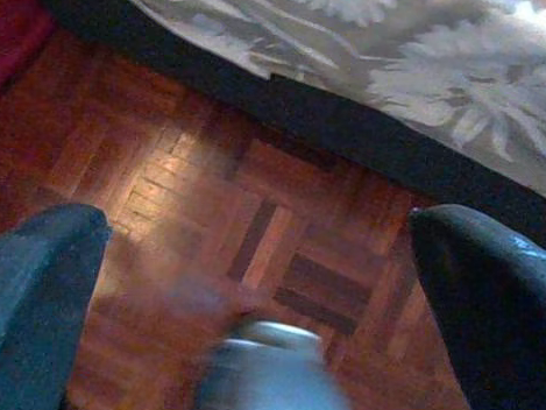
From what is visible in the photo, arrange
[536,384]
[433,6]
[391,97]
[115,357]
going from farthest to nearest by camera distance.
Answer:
1. [115,357]
2. [391,97]
3. [433,6]
4. [536,384]

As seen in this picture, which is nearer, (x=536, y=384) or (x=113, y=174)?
(x=536, y=384)

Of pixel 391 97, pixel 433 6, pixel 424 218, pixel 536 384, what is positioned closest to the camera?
pixel 536 384

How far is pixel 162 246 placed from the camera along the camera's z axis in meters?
0.676

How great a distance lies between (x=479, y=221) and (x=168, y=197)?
625 millimetres

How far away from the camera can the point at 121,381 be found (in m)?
0.664

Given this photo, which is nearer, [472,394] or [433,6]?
[472,394]

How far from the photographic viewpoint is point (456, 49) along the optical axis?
37.7 centimetres

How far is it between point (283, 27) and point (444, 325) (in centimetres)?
37.2

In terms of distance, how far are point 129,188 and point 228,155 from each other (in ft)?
0.506

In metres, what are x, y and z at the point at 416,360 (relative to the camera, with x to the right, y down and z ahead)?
(0.214, 0.235, 0.726)

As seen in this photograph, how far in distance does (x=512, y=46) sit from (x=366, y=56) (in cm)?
11.8

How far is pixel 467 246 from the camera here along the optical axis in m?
0.086

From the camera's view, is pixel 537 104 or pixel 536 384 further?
pixel 537 104

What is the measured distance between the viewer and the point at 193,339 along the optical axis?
674mm

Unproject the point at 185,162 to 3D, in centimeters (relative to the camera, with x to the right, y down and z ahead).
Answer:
(-13.2, -6.3, 68.8)

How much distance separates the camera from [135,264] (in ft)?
2.200

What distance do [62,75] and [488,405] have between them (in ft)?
2.391

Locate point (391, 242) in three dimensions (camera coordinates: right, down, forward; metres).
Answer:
(0.178, 0.057, 0.727)

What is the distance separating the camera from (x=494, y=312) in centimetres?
7.8

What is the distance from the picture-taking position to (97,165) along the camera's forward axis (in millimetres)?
676

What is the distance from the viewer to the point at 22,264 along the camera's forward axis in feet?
0.214

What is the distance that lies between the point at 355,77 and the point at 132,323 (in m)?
0.459
